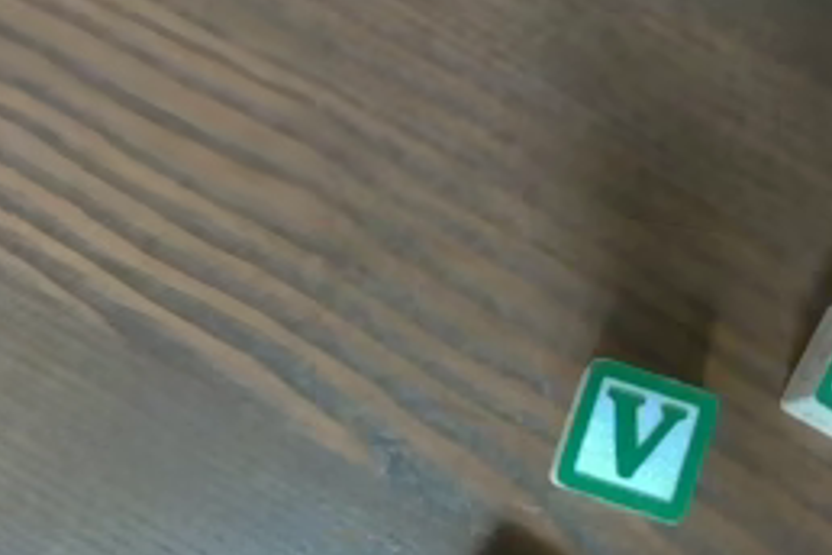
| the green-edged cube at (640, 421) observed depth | 23 cm. |
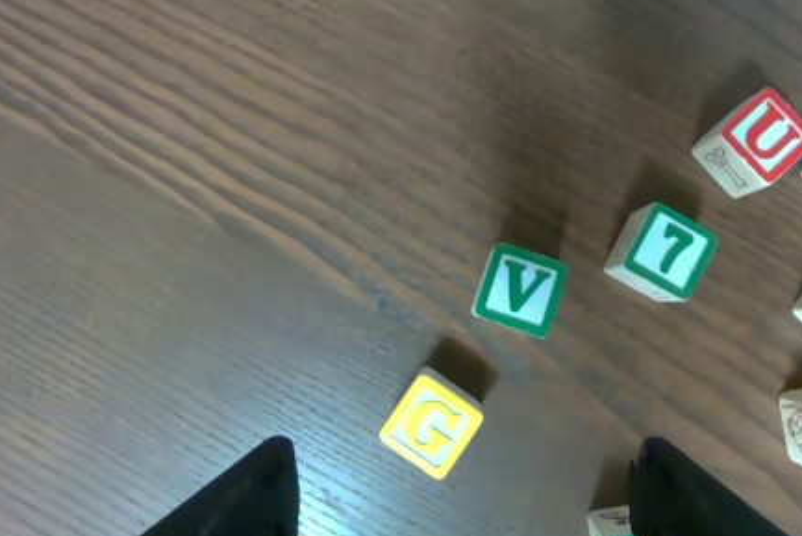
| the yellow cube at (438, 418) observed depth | 23 cm. |
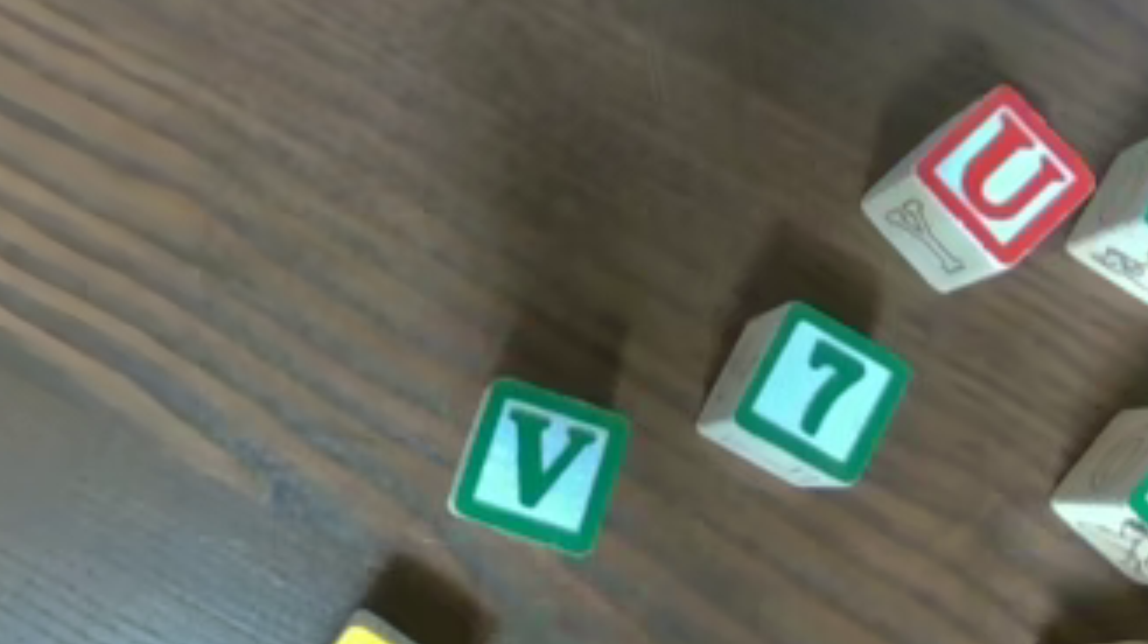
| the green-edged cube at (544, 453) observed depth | 23 cm. |
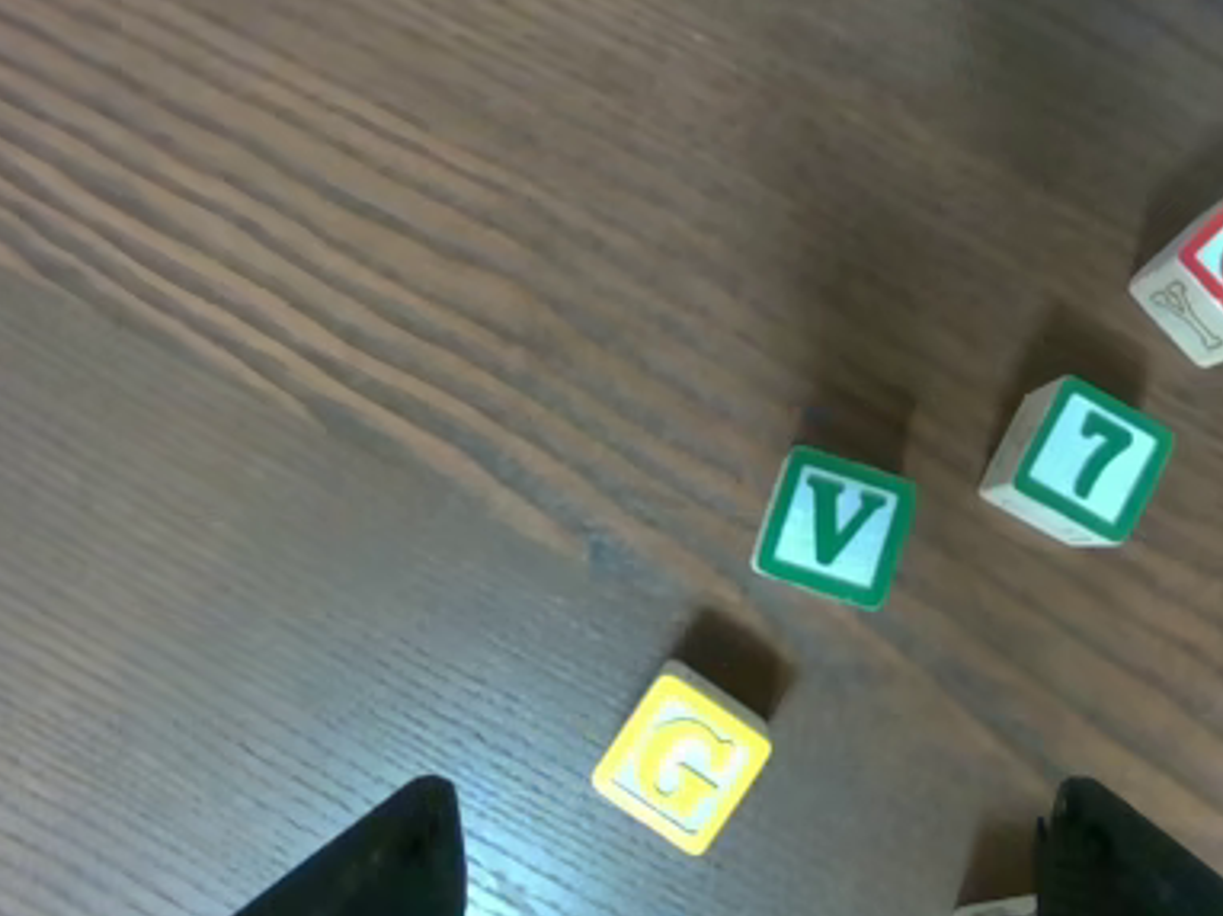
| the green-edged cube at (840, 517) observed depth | 23 cm. |
